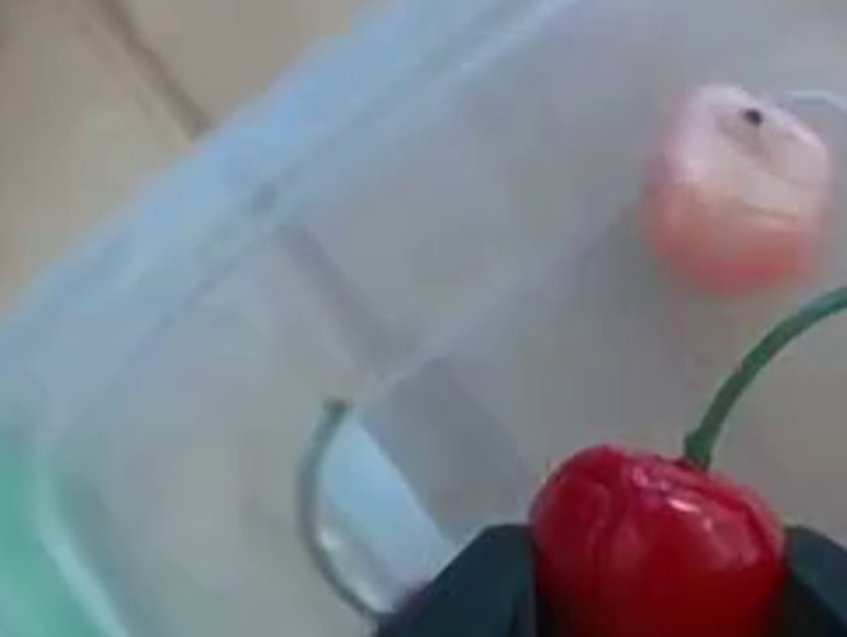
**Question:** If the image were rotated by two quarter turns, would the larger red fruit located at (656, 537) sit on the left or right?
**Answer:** Left.

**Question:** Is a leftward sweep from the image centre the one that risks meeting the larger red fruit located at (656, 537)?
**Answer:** No.

